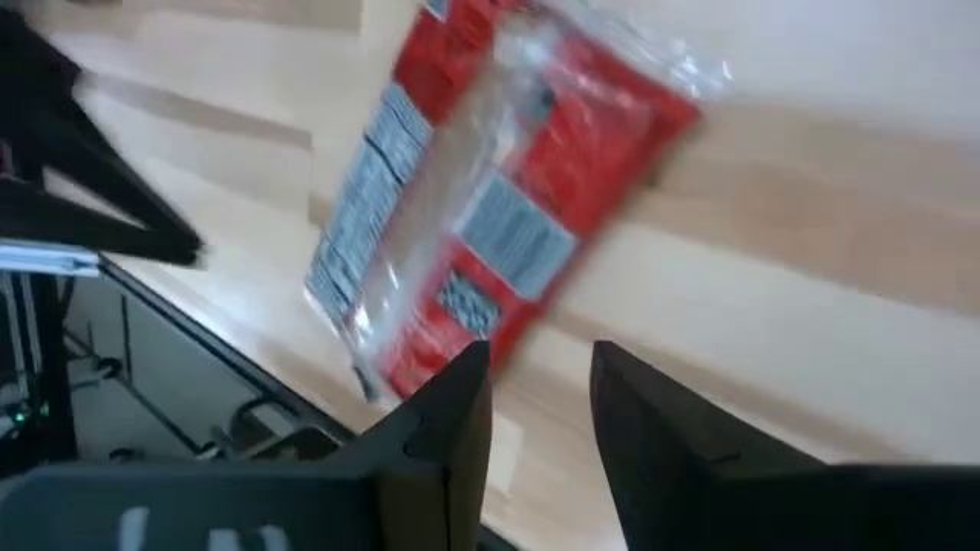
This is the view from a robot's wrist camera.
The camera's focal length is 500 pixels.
- fingertips to the popcorn bag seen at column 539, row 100 under 6 centimetres? Return a boolean.
= false
